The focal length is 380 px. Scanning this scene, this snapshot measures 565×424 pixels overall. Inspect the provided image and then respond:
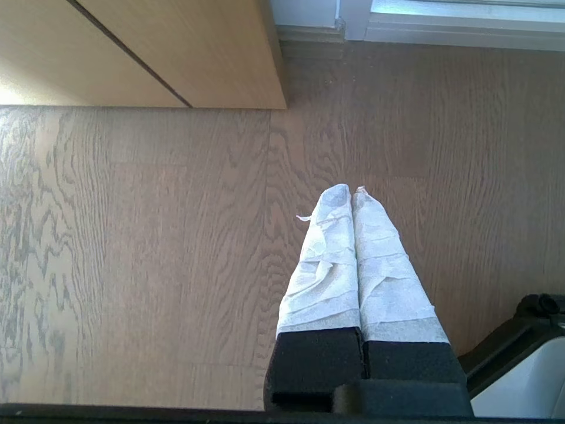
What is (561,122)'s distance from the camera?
1.990ft

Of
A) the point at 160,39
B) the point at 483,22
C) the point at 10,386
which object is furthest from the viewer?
the point at 10,386

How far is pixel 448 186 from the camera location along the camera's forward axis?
62.3 cm

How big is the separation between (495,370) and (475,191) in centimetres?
33.1

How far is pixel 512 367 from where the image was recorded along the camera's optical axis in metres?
0.365

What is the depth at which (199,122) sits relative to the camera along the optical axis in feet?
2.166

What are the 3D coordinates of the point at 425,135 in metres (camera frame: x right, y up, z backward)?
(0.241, 0.130, -0.628)

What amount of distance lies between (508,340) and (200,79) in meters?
0.486

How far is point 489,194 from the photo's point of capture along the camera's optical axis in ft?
2.021

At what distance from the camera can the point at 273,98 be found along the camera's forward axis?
0.587 metres

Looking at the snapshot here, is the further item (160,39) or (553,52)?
(553,52)

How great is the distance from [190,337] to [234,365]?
0.293ft

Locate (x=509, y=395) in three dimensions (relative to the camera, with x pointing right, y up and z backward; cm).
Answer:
(22.8, -18.4, -36.3)

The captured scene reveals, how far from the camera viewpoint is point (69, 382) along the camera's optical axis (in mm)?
682

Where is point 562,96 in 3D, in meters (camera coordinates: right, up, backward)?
(0.470, 0.195, -0.607)

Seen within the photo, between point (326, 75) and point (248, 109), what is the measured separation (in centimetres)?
14.4

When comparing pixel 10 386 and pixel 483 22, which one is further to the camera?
pixel 10 386

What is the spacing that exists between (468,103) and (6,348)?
0.898 m

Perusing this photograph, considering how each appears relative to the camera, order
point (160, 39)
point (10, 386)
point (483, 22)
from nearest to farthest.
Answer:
point (160, 39), point (483, 22), point (10, 386)

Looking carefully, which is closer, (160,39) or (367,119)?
(160,39)

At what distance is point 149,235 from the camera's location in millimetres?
662

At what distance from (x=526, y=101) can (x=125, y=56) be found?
2.006ft

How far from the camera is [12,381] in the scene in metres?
0.692
